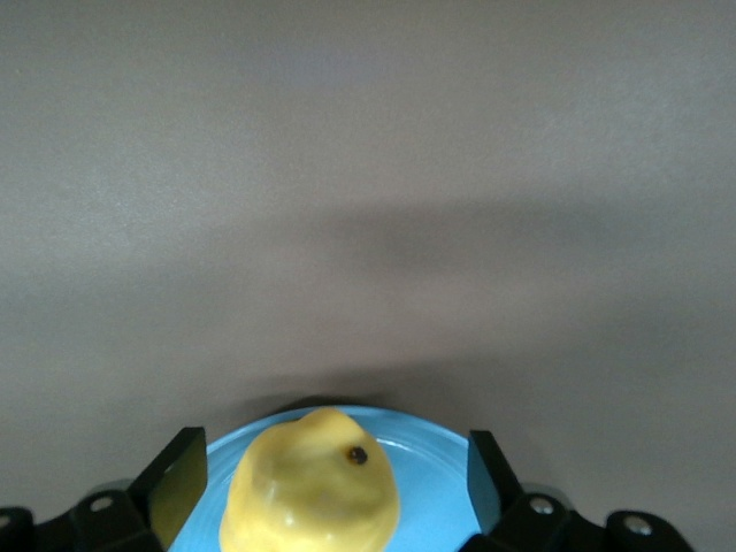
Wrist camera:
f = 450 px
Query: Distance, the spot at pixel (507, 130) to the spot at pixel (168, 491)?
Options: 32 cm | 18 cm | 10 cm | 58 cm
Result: 18 cm
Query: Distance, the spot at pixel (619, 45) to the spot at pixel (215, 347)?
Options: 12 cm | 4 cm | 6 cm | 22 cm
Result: 22 cm
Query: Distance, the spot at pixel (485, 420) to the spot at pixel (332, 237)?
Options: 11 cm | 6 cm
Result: 11 cm
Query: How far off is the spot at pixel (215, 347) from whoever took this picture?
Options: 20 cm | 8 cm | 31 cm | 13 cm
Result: 20 cm
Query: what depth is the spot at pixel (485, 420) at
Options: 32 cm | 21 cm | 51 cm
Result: 21 cm
